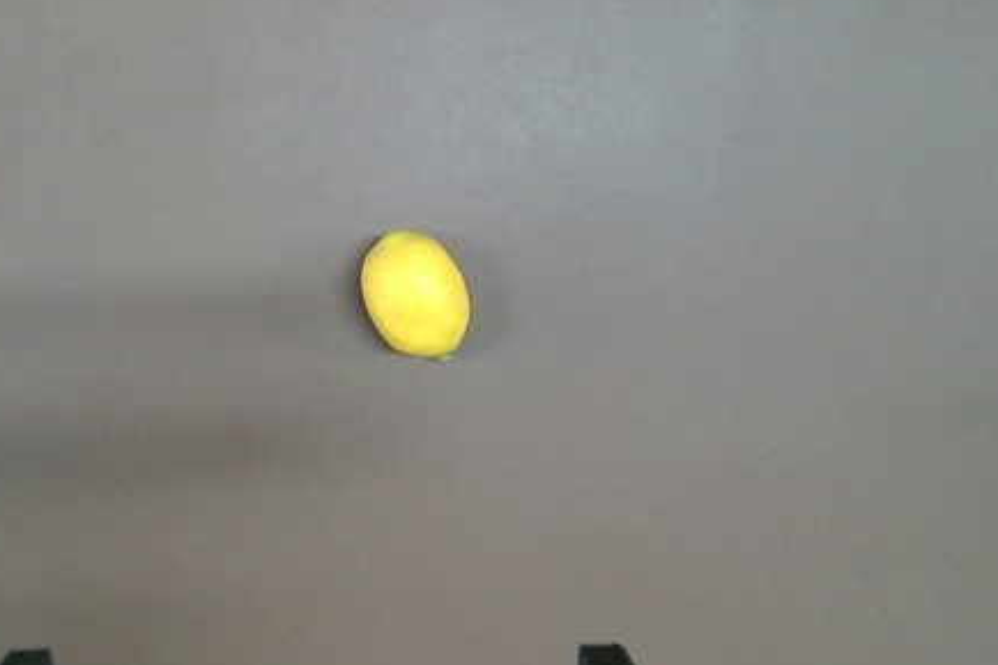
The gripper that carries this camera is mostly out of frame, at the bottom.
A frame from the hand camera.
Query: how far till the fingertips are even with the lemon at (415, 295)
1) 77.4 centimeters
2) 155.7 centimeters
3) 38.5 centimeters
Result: 3
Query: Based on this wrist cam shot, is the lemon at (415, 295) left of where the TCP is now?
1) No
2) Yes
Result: 1
